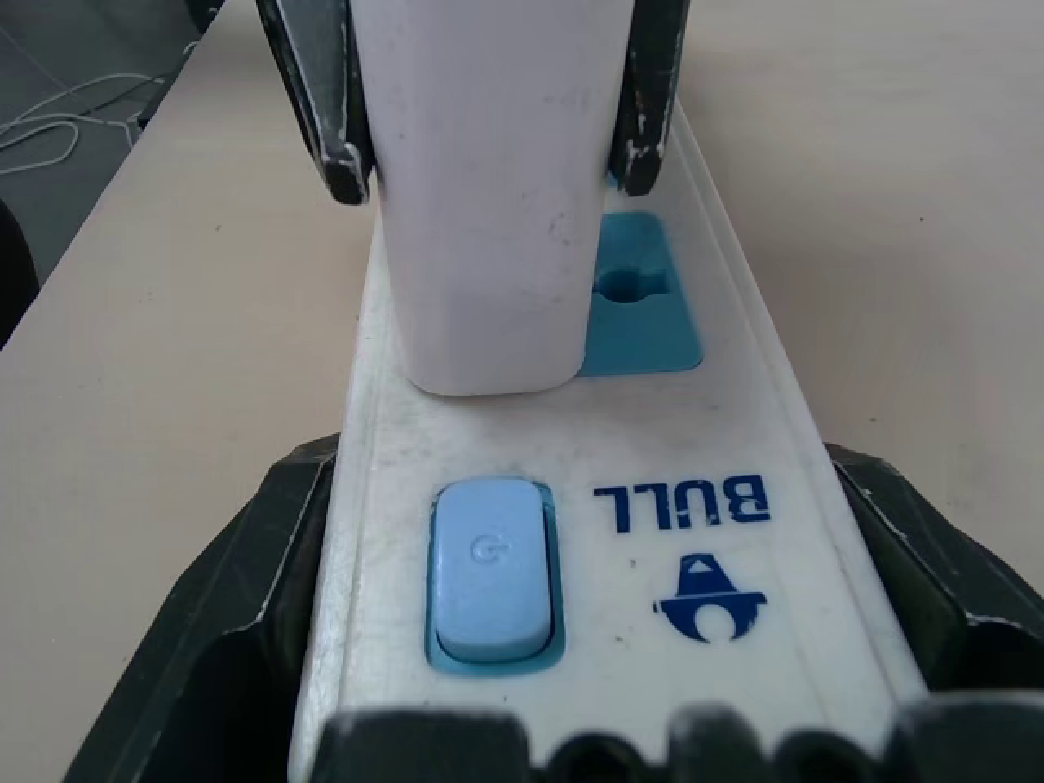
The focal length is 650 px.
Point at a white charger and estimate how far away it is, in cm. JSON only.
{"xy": [483, 196], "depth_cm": 6.3}
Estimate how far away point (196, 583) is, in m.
0.063
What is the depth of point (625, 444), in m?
0.076
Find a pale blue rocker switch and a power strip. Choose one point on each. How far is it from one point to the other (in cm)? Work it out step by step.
Pale blue rocker switch: pixel (486, 566), depth ≈ 6.5 cm
Power strip: pixel (654, 439), depth ≈ 7.6 cm
Difference across the image ≈ 2.3 cm
Depth difference = 7.6 − 6.5 = 1.1 cm
Total distance = √(difference across the image² + depth difference²) = √(2.3² + 1.1²) = 2.5 cm
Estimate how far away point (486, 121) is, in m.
0.062
